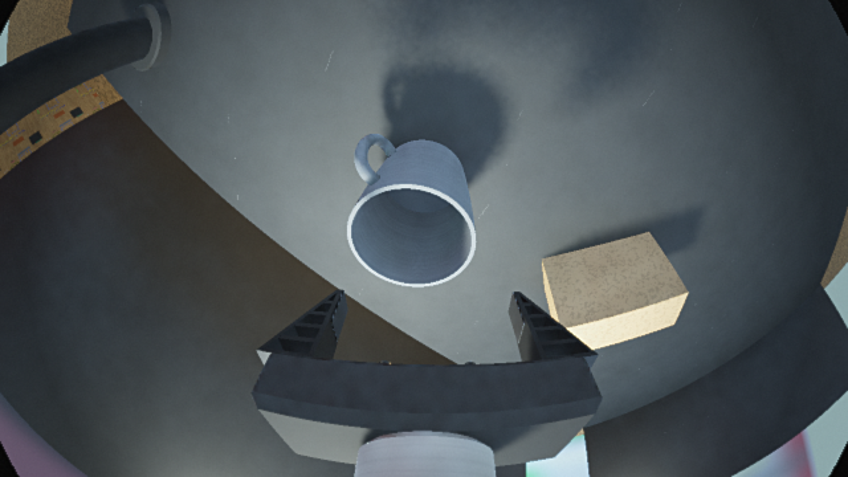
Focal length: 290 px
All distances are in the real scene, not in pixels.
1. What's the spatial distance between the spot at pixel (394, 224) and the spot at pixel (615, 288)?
250 mm
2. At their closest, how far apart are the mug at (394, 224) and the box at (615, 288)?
132 mm
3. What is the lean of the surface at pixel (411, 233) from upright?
4 deg
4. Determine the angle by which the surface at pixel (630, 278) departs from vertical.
0 deg
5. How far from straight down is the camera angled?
39 deg
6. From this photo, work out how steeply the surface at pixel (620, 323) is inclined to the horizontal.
0 deg
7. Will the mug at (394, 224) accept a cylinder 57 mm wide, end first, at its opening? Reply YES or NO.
YES
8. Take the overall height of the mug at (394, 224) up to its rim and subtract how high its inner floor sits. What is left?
100 mm
